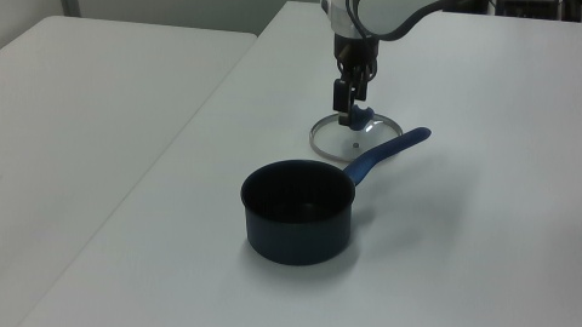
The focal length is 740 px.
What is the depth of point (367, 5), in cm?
103.3
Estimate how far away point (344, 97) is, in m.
1.236
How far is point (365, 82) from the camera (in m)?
1.333
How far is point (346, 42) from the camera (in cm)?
120.7
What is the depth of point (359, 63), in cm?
122.4
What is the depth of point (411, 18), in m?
1.023
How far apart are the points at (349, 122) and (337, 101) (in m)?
0.062
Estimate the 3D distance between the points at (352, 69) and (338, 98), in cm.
5.3
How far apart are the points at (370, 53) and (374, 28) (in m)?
0.169
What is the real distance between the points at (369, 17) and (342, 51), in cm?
18.1
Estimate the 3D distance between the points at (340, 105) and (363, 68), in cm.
8.1
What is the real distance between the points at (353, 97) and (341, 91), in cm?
3.9
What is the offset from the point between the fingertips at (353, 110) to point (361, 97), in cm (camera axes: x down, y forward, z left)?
-2.7, 2.2, -1.9
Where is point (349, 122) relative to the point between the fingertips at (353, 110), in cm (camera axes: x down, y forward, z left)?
2.6, -3.8, 1.2
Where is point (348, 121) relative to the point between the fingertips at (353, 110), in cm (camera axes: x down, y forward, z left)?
2.4, -4.1, 1.5
